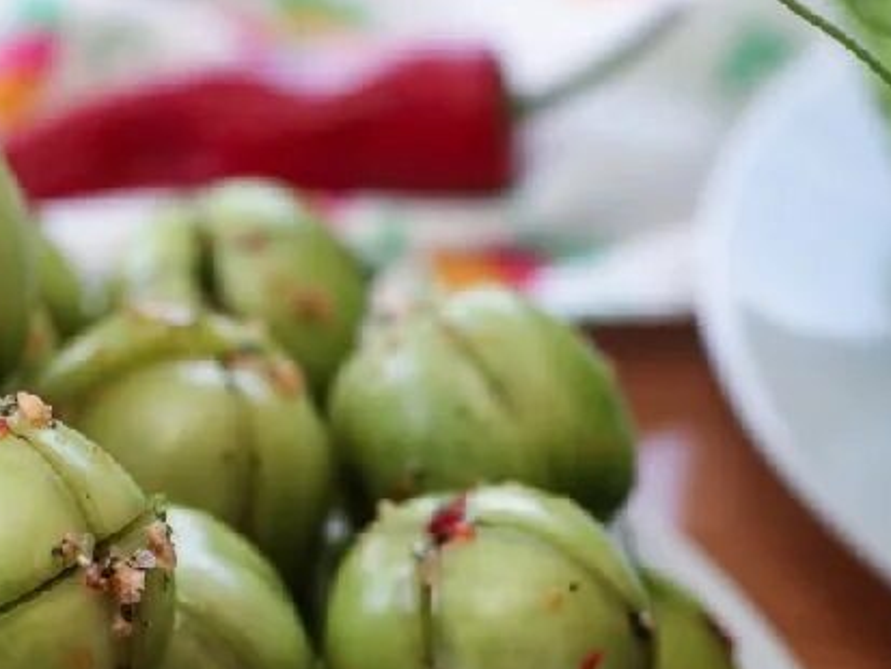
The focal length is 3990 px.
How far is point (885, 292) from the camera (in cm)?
76.6
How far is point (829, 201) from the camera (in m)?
0.784
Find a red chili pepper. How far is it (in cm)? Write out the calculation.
Location: (285, 132)
Endpoints: (5, 147), (512, 121)
Size in the image = sqrt((512 - 5)**2 + (147 - 121)**2) = 508 px
Physical size ~ 10.2 cm
Depth = focal length * physical size / size in the image = 3990 * 10.2 / 508 = 80.1 cm
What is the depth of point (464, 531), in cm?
56.5
